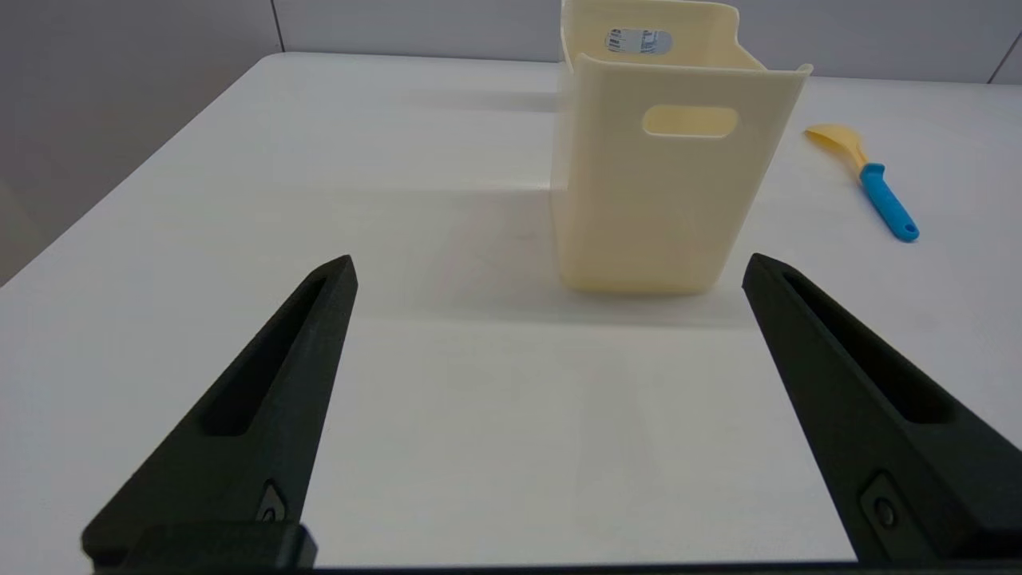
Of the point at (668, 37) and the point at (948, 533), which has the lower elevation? The point at (668, 37).
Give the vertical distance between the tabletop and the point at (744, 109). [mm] Roughly 107 millimeters.
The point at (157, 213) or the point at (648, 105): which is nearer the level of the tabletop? The point at (157, 213).
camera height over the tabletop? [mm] Roughly 188 millimeters.
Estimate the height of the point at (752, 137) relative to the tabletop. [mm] Roughly 95 millimeters.
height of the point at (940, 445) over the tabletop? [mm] Roughly 129 millimeters.
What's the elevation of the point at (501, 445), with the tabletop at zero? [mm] Roughly 0 millimeters.
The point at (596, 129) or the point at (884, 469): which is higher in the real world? The point at (884, 469).
